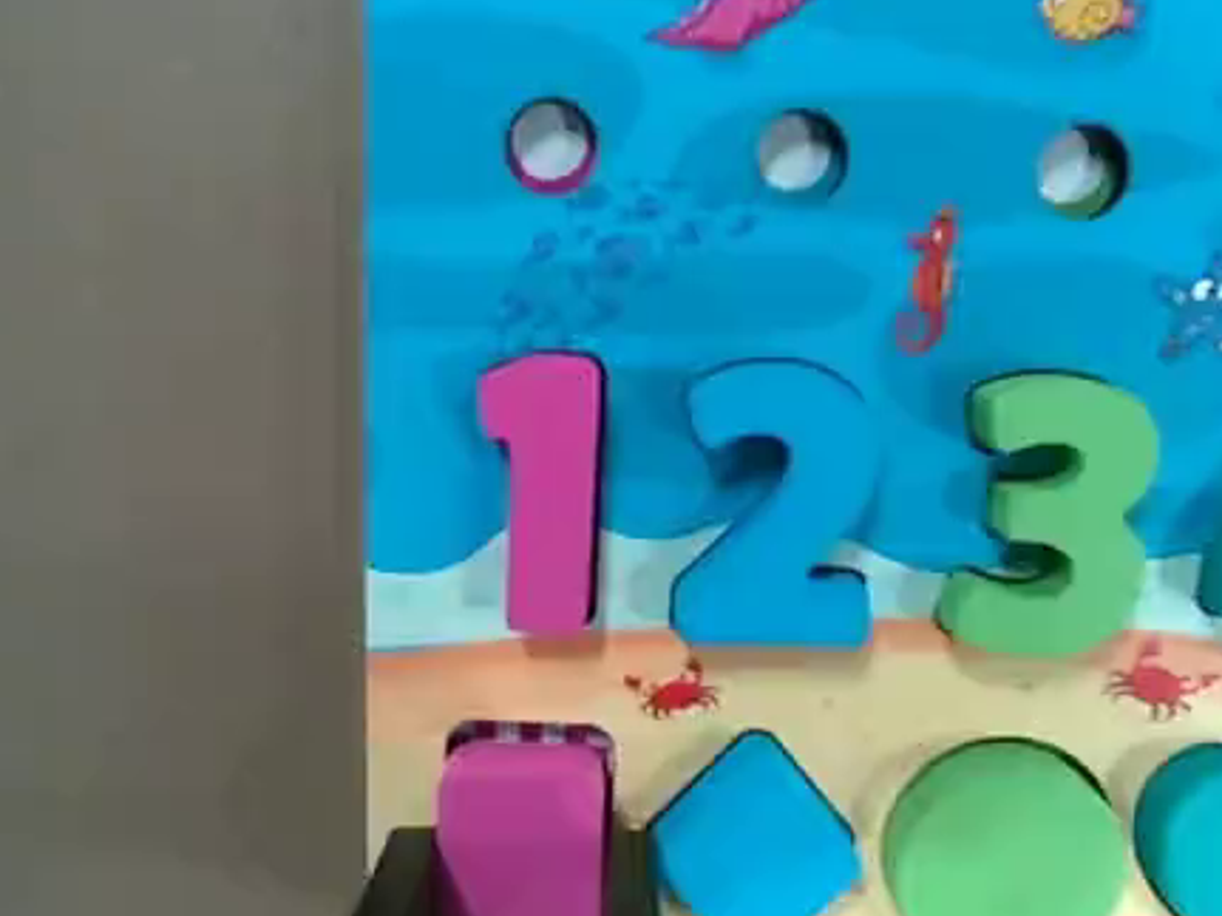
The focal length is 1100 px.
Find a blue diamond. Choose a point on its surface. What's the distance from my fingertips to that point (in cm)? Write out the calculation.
Where the fingertips would meet: at (525, 888), depth ≈ 15.6 cm
Blue diamond: at (749, 840), depth ≈ 15.5 cm
Ahead = object depth - fingertip depth = 15.5 - 15.6 = -0.1 cm
Right of the fingertips ≈ 3.2 cm
Down from the fingertips ≈ -0.7 cm
Straight-line distance = sqrt(ahead^2 + right^2 + down^2) = sqrt((-0.1)^2 + 3.2^2 + (-0.7)^2) = 3.3 cm
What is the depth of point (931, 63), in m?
0.138
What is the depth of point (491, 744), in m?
0.150
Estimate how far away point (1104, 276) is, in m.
0.144
